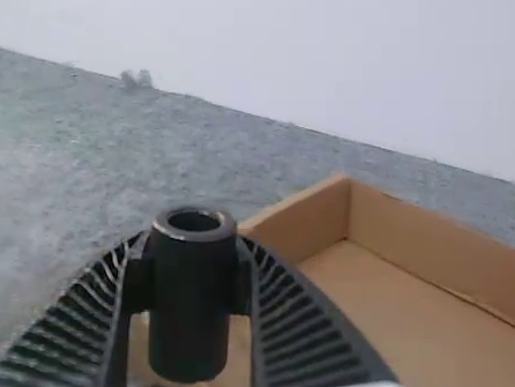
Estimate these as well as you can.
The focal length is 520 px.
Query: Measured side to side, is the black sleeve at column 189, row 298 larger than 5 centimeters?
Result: no
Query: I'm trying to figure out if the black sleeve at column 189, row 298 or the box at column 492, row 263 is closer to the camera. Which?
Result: The black sleeve is nearer.
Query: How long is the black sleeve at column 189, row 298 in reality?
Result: I make the black sleeve at column 189, row 298 about 4.0 centimeters.
